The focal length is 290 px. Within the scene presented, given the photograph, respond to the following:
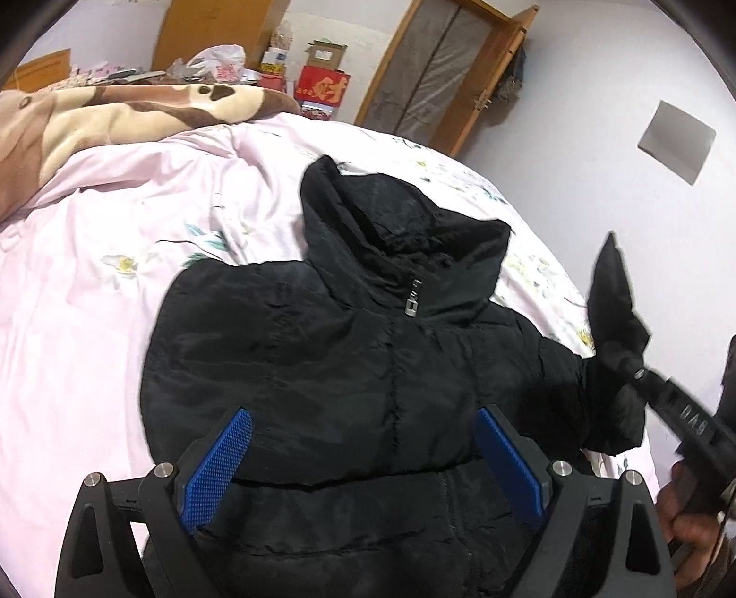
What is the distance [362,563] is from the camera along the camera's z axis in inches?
5.17

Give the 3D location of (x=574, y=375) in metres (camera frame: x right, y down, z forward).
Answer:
(0.296, 0.102, 0.328)

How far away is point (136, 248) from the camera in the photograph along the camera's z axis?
0.273m

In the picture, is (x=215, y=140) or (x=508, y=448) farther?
(x=215, y=140)

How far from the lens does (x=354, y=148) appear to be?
0.754 metres

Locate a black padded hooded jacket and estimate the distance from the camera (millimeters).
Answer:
(330,354), 226 millimeters

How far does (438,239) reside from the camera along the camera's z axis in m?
0.410

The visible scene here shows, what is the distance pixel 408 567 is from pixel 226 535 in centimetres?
12.6

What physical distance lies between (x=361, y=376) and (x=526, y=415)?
20.9 cm

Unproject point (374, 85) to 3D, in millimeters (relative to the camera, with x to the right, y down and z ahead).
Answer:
(65, -1882, 2042)

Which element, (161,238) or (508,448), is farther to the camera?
(161,238)

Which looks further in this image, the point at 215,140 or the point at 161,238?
the point at 215,140

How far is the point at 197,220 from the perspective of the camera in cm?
33.6

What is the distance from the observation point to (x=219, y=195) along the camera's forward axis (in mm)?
386

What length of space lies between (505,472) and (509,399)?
0.800ft

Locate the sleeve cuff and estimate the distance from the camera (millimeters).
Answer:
[614, 297], 147 millimeters

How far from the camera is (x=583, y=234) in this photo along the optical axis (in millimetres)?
1164

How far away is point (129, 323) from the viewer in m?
0.214

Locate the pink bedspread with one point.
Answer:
[85, 288]

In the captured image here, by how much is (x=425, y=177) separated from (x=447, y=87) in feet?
7.837
